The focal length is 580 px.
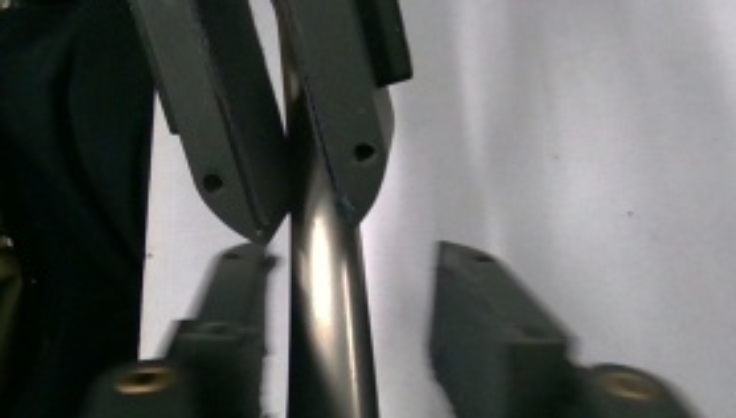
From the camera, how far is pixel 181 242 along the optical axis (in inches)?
6.47

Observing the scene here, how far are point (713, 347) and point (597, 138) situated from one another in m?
0.055

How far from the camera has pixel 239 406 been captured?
71mm

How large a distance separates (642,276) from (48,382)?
231 mm

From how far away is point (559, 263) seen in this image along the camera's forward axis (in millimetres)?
144

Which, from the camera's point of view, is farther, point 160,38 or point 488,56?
point 488,56

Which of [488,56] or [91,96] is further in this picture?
[91,96]

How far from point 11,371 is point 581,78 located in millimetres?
243

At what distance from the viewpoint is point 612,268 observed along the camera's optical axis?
14.1cm

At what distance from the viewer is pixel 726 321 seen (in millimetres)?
133

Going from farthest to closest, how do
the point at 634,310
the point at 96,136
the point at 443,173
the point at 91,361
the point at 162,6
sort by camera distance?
1. the point at 96,136
2. the point at 91,361
3. the point at 443,173
4. the point at 634,310
5. the point at 162,6

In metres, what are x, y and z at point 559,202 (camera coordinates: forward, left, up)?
(0.149, -0.046, 0.001)

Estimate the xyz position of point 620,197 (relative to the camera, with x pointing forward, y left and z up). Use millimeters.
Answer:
(147, -60, 3)

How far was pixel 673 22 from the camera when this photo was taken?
0.529ft

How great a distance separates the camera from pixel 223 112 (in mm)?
93

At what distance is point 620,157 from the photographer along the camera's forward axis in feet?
0.493

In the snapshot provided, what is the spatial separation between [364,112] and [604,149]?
0.089 m

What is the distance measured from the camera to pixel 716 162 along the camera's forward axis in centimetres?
14.6

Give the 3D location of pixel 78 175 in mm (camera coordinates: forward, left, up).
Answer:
(259, 138, 16)

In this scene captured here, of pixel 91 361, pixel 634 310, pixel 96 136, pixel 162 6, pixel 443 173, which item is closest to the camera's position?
pixel 162 6

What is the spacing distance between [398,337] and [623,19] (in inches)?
4.05

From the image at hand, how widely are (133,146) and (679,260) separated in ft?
0.712

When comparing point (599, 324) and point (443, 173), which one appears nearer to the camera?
point (599, 324)
